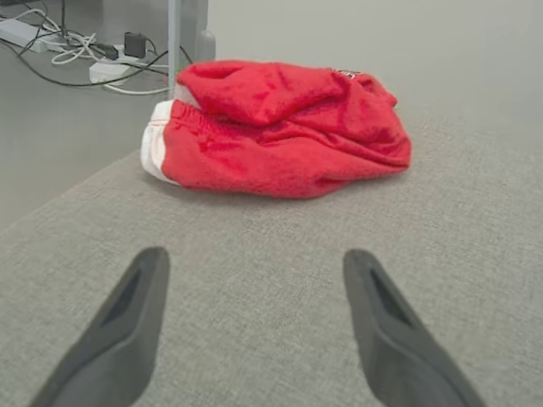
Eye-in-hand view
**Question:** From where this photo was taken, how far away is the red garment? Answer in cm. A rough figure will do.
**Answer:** 30 cm

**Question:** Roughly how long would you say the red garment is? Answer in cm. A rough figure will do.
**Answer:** 17 cm

